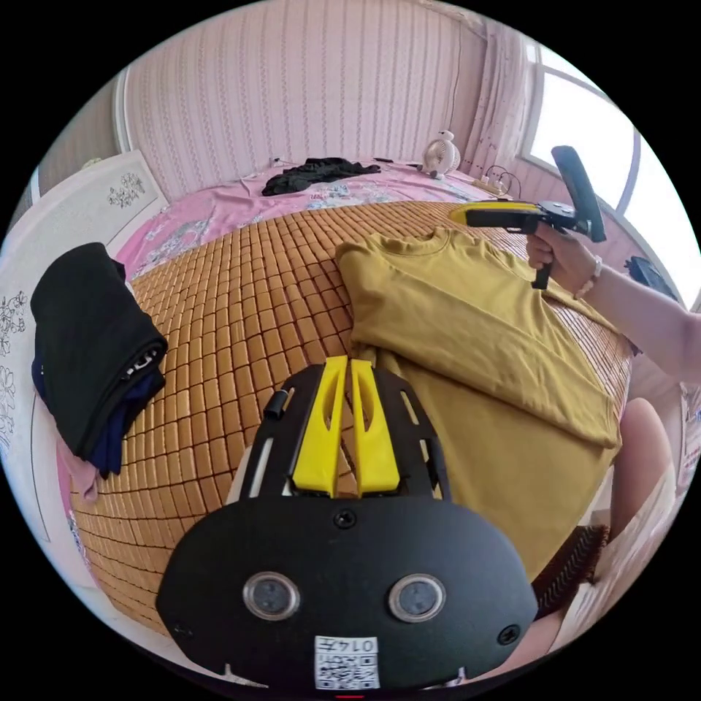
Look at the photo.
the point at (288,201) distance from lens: 61.4 cm.
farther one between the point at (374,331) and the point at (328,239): The point at (328,239).
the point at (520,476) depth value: 19.4 cm.
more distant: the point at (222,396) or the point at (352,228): The point at (352,228).
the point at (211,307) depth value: 33.4 cm.
